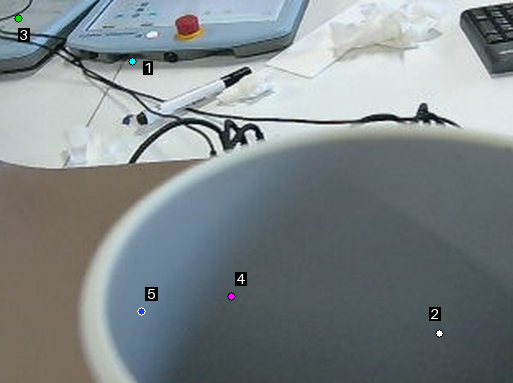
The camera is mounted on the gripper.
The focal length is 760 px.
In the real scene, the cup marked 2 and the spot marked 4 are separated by 42 millimetres, point to point.
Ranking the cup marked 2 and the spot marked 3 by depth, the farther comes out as the spot marked 3.
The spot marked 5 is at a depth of 118 millimetres.
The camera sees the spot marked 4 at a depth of 138 millimetres.
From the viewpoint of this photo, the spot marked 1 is 945 millimetres away.
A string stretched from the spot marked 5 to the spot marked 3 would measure 1018 millimetres.
